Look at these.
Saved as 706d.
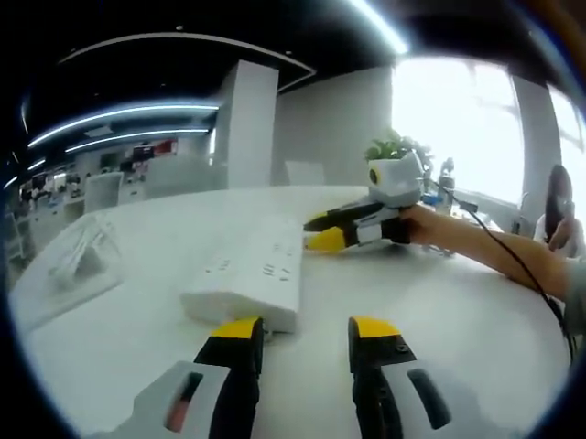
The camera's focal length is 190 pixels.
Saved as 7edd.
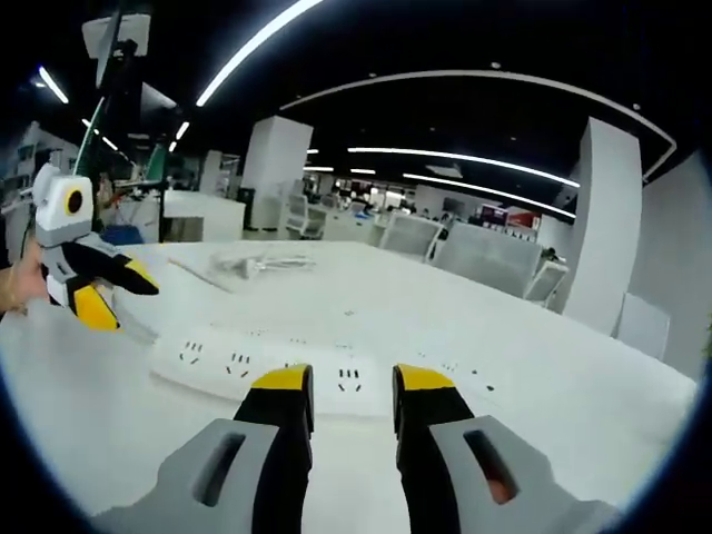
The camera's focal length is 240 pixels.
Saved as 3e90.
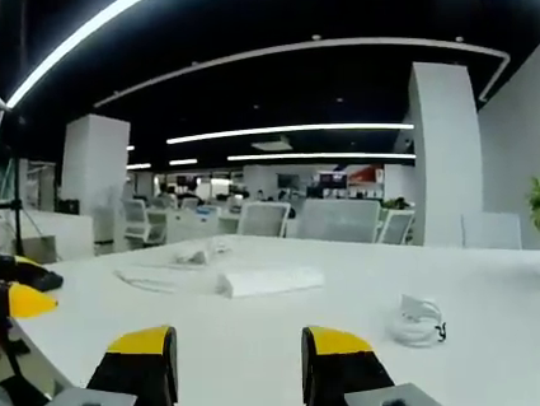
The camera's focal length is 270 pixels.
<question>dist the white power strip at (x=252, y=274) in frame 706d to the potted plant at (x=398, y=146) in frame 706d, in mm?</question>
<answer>about 861 mm</answer>
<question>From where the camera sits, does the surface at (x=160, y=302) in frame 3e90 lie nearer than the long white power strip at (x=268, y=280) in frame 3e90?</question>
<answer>yes</answer>
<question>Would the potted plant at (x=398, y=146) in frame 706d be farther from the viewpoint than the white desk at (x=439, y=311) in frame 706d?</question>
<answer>yes</answer>
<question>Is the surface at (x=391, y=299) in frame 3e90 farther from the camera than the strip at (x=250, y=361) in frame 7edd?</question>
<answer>yes</answer>
